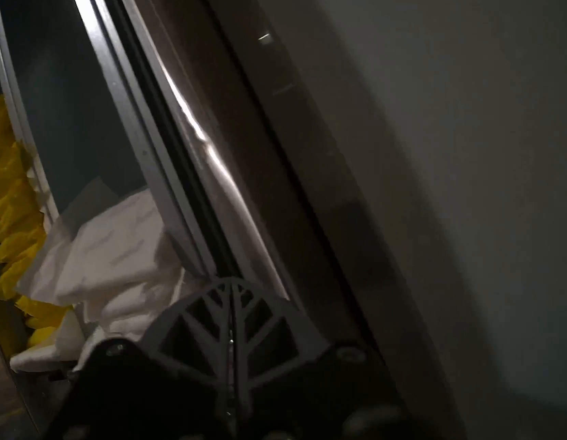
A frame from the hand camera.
Operator: What's the distance to pixel <491, 352> from the camera position?
[a] 31 centimetres
[b] 15 centimetres
Robot: b
Operator: From the camera, how far is pixel <315, 1>?
[a] 10 centimetres
[b] 32 centimetres
[c] 22 centimetres
[d] 15 centimetres
Robot: d
Operator: What's the depth of pixel <97, 26> in this frame?
[a] 17 centimetres
[b] 10 centimetres
[c] 6 centimetres
Robot: a
Operator: How far is pixel <200, 10> from where the picture was taken?
[a] 17 centimetres
[b] 8 centimetres
[c] 33 centimetres
Robot: a
Operator: Depth to pixel <461, 276>, please.
[a] 7 centimetres
[b] 15 centimetres
Robot: b
Operator: What is the depth value of pixel <351, 52>?
[a] 23 centimetres
[b] 15 centimetres
Robot: b
Operator: How far away from the viewer does pixel <322, 35> sit?
[a] 15 centimetres
[b] 10 centimetres
Robot: a
